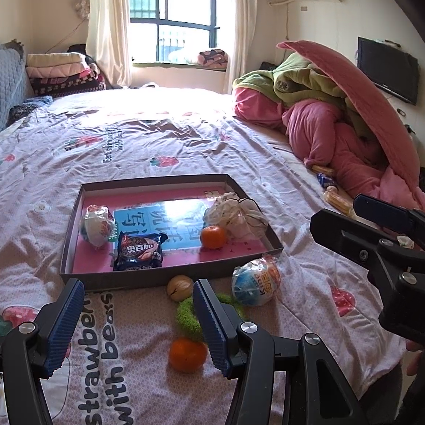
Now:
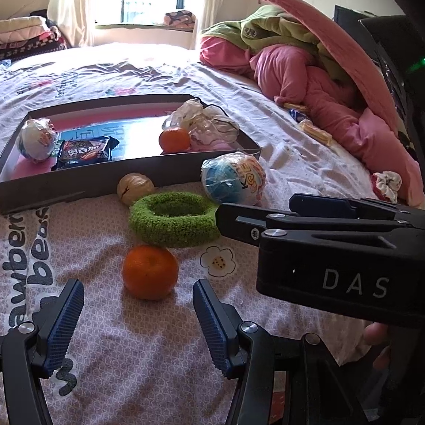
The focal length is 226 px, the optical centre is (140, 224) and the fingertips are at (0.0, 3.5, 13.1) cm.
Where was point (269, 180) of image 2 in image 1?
[286, 272]
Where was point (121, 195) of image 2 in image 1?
[170, 293]
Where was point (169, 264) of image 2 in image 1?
[201, 352]
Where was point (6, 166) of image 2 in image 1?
[69, 249]
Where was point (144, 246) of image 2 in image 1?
[186, 338]
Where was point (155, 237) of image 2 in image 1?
[194, 336]
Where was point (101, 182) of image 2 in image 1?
[153, 279]
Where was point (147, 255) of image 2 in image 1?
[187, 345]
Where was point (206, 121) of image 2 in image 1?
[241, 217]
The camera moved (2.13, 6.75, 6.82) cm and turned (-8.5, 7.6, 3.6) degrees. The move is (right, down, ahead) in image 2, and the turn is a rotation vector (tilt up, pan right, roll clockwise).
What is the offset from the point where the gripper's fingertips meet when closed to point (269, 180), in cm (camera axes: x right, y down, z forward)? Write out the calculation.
Same point in image 1: (286, 272)
Lens distortion: too large to triangulate
Depth ≈ 24.0 cm
Right of the camera ≈ 15.8 cm
Down from the camera ≈ -5.4 cm
Offset = (right, down, depth) - fingertips = (15.8, -5.4, 24.0) - (0.0, 3.5, 13.1) = (15.8, -8.9, 10.9) cm
Between the fingers? no
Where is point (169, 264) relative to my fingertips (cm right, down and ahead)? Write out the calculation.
Same point in image 1: (201, 352)
Lens distortion: too large to triangulate
Depth ≈ 15.0 cm
Right of the camera = (x - centre x) × depth / focal length = (169 - 140) × 15.0 / 226 = 1.9 cm
Down from the camera = (y - centre y) × depth / focal length = (264 - 224) × 15.0 / 226 = 2.7 cm
Offset = (right, down, depth) - fingertips = (1.9, 2.7, 15.0) - (0.0, 3.5, 13.1) = (1.9, -0.8, 1.9) cm
Between the fingers? no
